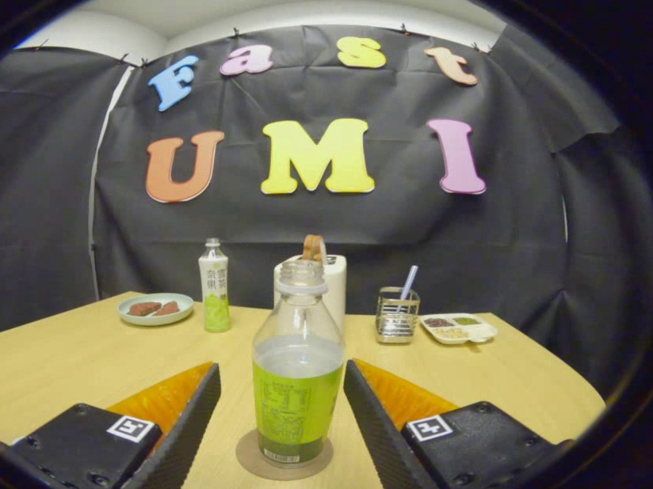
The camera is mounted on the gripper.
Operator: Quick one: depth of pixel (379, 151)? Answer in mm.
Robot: 721 mm, roughly.
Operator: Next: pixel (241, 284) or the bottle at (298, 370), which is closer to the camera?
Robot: The bottle at (298, 370) is in front.
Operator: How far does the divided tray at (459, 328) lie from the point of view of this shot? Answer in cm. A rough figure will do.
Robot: About 49 cm.
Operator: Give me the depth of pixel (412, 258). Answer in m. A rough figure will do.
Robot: It's roughly 0.72 m from the lens.
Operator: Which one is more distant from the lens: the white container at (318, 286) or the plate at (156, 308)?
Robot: The plate is deeper.
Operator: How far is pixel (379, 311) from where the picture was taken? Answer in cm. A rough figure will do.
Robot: Close to 52 cm.
